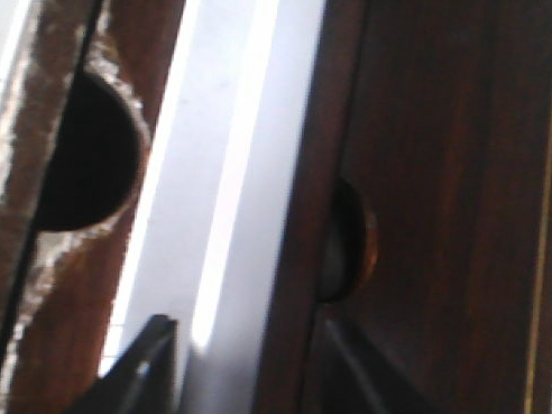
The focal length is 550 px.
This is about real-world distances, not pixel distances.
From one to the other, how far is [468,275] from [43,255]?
0.143 m

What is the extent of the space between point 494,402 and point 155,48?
6.52 inches

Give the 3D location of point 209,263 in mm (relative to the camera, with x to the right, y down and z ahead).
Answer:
(-13, 11, 109)

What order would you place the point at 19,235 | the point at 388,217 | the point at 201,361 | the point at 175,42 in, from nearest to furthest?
the point at 201,361 < the point at 19,235 < the point at 175,42 < the point at 388,217

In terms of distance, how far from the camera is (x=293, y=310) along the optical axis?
0.464ft

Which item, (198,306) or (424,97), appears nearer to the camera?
(198,306)

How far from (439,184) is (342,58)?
0.068 metres

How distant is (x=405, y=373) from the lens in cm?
18.4

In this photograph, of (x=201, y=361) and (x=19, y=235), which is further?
(x=19, y=235)

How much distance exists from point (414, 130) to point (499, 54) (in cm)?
5.4

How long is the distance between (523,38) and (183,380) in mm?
197

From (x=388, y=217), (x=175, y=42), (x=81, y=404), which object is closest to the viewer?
(x=81, y=404)

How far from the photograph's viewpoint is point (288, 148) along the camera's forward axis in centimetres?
11.9

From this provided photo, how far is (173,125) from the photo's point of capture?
132 millimetres

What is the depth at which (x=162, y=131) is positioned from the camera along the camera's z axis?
0.132 meters

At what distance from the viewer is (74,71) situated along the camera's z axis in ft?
0.442

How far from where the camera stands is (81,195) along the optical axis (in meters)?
0.134

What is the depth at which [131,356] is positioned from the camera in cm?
9.2

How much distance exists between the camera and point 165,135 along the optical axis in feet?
0.432

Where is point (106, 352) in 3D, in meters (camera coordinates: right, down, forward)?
(-0.039, 0.034, 0.127)

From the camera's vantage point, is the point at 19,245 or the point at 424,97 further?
the point at 424,97

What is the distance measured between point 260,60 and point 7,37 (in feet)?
0.209

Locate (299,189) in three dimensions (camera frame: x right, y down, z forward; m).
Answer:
(0.006, -0.005, 0.143)
